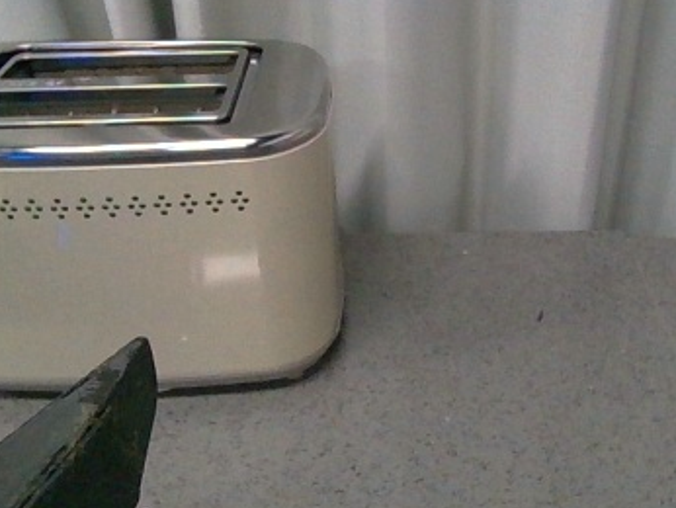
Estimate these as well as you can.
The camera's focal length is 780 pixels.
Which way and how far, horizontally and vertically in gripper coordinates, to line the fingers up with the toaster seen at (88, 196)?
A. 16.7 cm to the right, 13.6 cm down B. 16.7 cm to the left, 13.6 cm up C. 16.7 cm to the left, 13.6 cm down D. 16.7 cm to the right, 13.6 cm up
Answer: C
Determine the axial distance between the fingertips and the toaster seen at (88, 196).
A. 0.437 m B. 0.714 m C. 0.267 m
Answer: C
